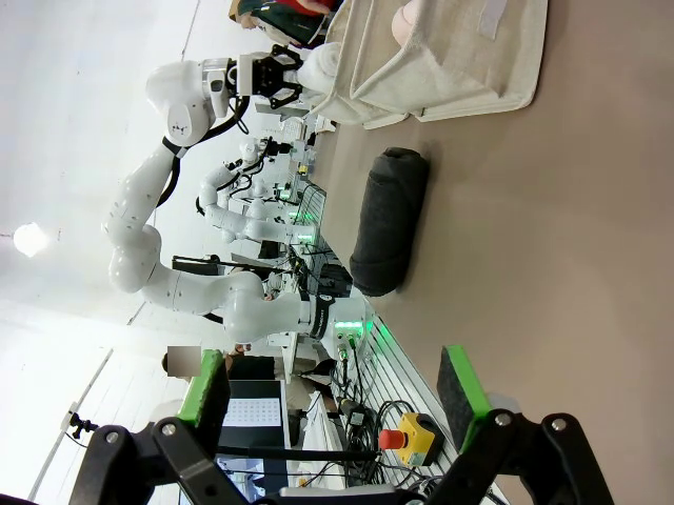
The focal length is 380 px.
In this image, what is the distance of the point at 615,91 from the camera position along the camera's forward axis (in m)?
0.210

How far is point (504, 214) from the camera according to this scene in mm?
341

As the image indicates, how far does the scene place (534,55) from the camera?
289 mm

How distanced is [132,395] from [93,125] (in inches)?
116.99

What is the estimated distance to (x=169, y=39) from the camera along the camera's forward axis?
356.3 centimetres

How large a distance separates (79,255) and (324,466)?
163.61 inches

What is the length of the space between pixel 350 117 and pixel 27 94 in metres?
4.857

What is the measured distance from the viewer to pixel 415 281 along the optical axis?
1.683 feet

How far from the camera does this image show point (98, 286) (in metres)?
3.958

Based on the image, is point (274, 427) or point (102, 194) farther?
point (102, 194)

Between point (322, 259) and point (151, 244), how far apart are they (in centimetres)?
133.4

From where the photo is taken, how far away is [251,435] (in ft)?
3.813

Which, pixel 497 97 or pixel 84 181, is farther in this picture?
pixel 84 181

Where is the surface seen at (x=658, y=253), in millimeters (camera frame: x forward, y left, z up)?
(176, -198, 4)

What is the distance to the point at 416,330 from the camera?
489 mm

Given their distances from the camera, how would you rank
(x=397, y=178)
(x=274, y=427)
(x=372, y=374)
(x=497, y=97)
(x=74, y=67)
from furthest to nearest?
(x=74, y=67) → (x=274, y=427) → (x=372, y=374) → (x=397, y=178) → (x=497, y=97)

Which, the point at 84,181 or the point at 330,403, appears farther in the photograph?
the point at 84,181

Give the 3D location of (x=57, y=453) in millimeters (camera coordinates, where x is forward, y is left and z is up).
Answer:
(1937, 2002, -1387)

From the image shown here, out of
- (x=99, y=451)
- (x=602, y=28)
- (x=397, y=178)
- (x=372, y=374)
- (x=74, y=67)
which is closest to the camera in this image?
(x=99, y=451)

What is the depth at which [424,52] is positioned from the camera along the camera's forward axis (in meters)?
0.280

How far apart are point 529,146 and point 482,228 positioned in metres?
0.100

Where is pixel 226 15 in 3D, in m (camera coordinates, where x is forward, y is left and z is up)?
(3.674, 1.288, 2.845)

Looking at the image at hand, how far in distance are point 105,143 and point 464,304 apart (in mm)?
4482
